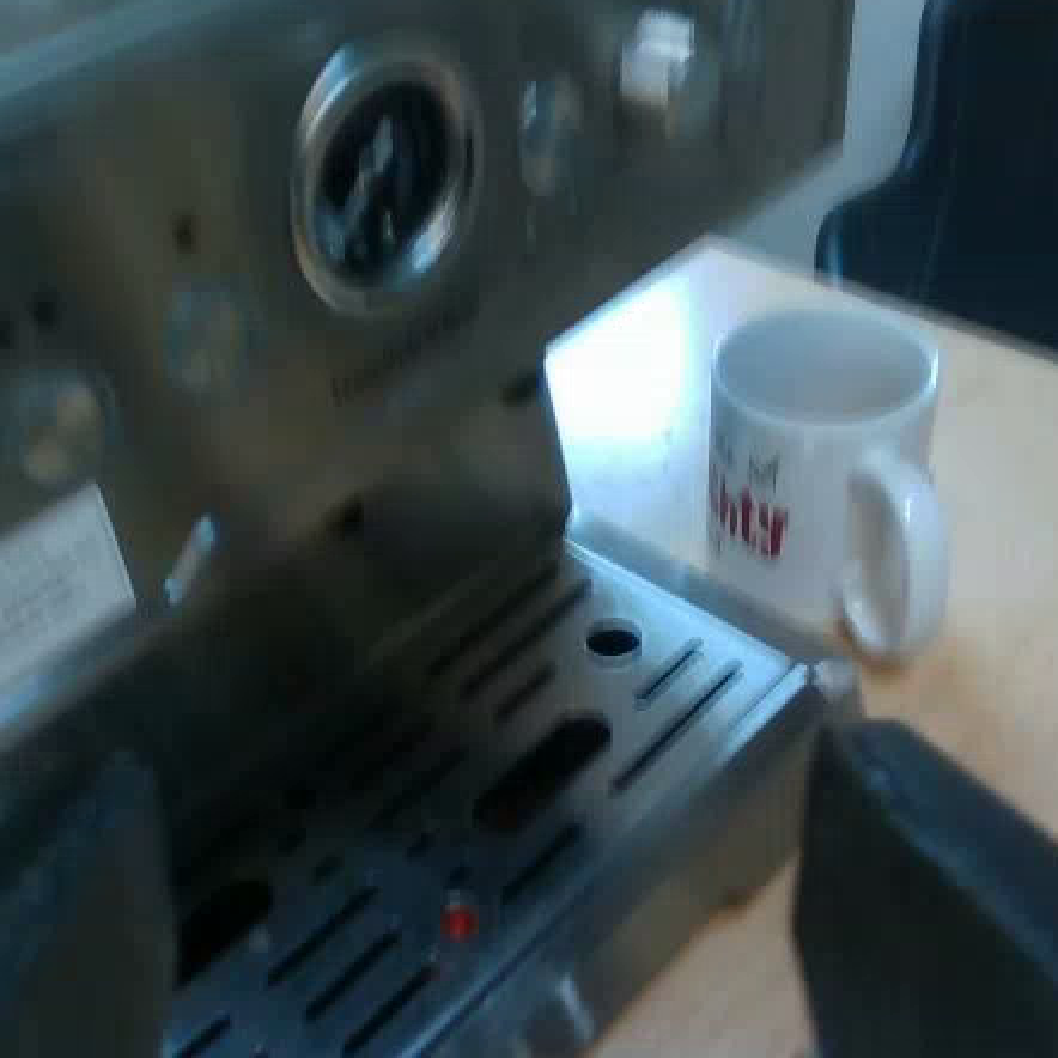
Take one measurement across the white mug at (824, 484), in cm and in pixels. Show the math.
True size: about 8.4 cm
Edges: (709, 484), (932, 484)
Size in the image = 932 - 709 = 223 px
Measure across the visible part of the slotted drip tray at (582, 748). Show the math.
True size: about 12.1 cm
Edges: (355, 715), (621, 1000)
Size in the image = sqrt((621 - 355)^2 + (1000 - 715)^2) = 390 px
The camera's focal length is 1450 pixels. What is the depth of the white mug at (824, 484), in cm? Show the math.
Distance = focal length * true size / size in the image = 1450 * 8.4 / 223 = 54.6 cm
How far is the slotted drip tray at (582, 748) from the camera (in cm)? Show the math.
Distance = focal length * true size / size in the image = 1450 * 12.1 / 390 = 45.0 cm
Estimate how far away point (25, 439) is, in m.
0.22
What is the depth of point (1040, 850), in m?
0.09
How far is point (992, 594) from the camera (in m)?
0.57
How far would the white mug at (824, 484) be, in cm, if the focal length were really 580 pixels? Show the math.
Distance = focal length * true size / size in the image = 580 * 8.4 / 223 = 21.8 cm
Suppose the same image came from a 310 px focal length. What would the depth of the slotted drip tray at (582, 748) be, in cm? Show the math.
Distance = focal length * true size / size in the image = 310 * 12.1 / 390 = 9.6 cm
